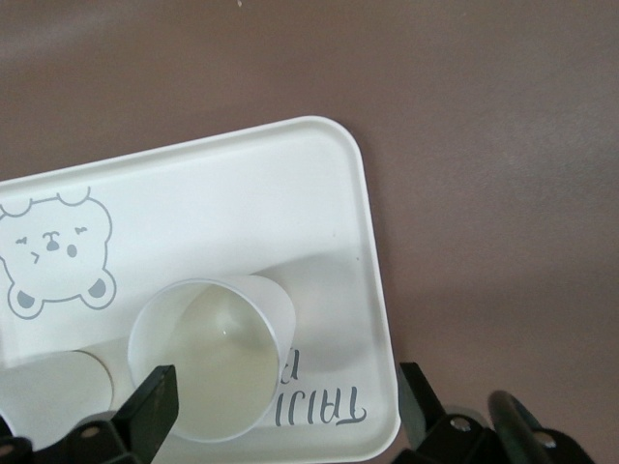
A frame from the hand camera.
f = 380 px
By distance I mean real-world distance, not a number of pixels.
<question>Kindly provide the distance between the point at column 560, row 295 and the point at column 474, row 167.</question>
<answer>roughly 94 millimeters</answer>
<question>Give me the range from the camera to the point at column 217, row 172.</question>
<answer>It's about 255 millimeters away.</answer>
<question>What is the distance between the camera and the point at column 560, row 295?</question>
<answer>The depth is 226 millimeters.</answer>
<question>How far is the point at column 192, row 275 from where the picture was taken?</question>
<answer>Around 262 millimeters.</answer>
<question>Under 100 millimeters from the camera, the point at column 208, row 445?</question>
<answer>no</answer>
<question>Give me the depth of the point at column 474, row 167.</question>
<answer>About 232 millimeters.</answer>
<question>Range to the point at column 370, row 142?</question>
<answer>About 241 millimeters from the camera.</answer>
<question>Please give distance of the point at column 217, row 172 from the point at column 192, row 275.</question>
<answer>That's roughly 73 millimeters.</answer>
